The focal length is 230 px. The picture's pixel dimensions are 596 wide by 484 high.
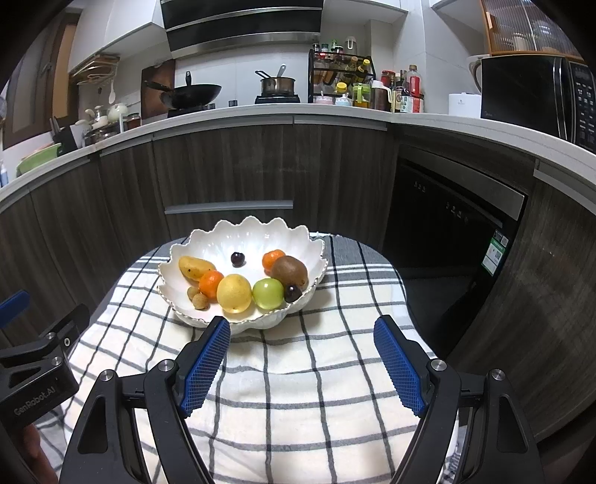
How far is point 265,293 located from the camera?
0.324 metres

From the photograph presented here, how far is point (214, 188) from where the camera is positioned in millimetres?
858

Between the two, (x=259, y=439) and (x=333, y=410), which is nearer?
(x=259, y=439)

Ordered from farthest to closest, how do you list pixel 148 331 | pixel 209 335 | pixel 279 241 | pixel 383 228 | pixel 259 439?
pixel 383 228, pixel 279 241, pixel 148 331, pixel 259 439, pixel 209 335

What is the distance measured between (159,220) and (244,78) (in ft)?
3.119

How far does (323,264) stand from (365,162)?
0.641 metres

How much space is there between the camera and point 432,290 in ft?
1.954

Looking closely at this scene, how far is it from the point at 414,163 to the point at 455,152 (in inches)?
9.01

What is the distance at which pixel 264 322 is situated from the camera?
0.883ft

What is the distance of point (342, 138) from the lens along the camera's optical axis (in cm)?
76.4

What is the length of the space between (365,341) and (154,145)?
1002 millimetres

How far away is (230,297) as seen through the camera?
31.1cm

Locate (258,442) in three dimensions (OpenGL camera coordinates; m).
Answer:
(-0.046, -0.197, -0.181)

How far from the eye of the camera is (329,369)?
0.265m

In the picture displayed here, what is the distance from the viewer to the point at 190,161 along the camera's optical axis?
78.3 cm

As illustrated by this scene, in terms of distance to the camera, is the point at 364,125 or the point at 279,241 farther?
the point at 364,125

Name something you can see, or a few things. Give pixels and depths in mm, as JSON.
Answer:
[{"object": "white scalloped bowl", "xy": [253, 235], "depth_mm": 472}, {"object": "yellow pear", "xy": [234, 293], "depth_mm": 311}, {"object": "kiwi", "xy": [289, 270], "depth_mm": 352}, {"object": "built-in appliance", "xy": [447, 223], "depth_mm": 502}, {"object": "green plum", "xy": [268, 293], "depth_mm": 324}]

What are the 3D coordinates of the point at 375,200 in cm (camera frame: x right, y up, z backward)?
(30.7, 23.4, -90.3)
